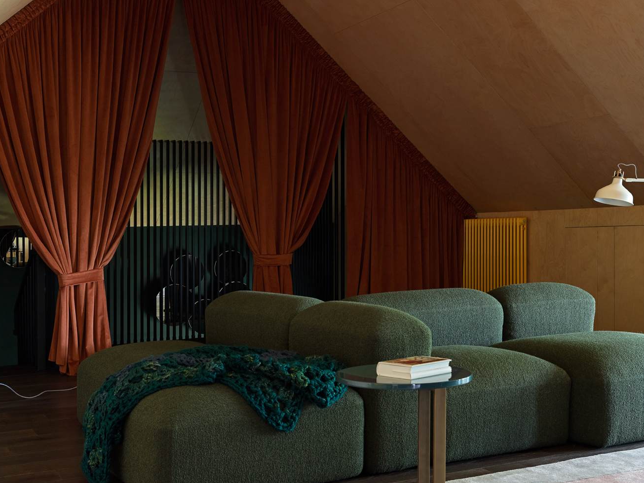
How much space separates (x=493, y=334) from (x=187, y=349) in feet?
5.37

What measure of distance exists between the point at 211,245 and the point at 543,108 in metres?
2.98

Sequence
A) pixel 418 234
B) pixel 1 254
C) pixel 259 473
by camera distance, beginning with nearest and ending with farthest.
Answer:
pixel 259 473 < pixel 1 254 < pixel 418 234

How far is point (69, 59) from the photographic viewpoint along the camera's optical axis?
251 inches

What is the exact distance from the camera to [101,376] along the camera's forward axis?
13.8 feet

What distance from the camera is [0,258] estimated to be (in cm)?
661

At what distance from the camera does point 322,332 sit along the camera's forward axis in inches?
149

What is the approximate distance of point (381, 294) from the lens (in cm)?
443

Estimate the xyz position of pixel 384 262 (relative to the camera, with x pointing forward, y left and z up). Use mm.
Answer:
(7750, -575, -190)

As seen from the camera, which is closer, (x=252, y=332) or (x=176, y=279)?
(x=252, y=332)

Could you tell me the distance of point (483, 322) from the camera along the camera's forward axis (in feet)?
14.6

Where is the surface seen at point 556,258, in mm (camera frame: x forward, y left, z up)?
(7050, -1979, -144)

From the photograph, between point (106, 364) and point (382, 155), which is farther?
point (382, 155)

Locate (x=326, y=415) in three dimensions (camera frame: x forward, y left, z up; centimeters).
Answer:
(341, -2, -70)

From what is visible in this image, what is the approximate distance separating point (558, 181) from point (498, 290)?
2325 millimetres

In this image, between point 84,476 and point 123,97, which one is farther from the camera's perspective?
point 123,97

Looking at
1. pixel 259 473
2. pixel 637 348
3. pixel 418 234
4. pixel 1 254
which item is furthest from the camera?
pixel 418 234

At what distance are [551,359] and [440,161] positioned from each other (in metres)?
3.74

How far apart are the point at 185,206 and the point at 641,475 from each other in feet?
15.1

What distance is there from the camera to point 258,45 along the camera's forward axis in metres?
7.20

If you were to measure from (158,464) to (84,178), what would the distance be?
373 cm

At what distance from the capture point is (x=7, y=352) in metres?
6.71

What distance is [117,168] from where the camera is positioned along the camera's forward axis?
257 inches
